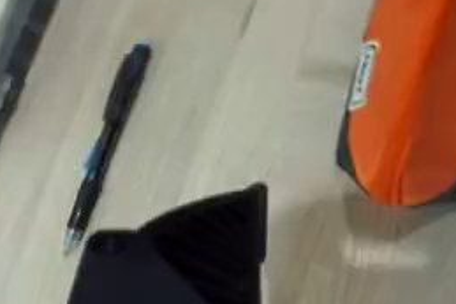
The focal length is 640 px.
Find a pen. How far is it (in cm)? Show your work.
Location: (110, 141)
Edge pixels: (65, 248), (142, 42)
Size in pixels = sqrt((142 - 65)^2 + (248 - 42)^2) = 220 px
Real size ≈ 14.2 cm
Distance = focal length * real size / size in pixels = 640 * 14.2 / 220 = 41.3 cm
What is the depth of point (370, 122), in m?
0.324
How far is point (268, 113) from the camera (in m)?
0.400
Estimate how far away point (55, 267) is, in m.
0.416
